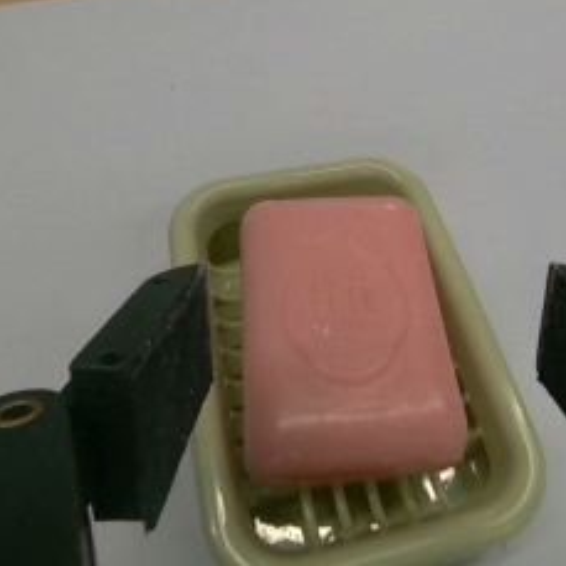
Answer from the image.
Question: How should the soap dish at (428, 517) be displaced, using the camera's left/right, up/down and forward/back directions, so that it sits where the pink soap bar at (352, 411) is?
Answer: left by 1.8cm, up by 2.6cm and back by 0.3cm

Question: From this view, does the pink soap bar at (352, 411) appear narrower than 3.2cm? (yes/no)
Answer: no

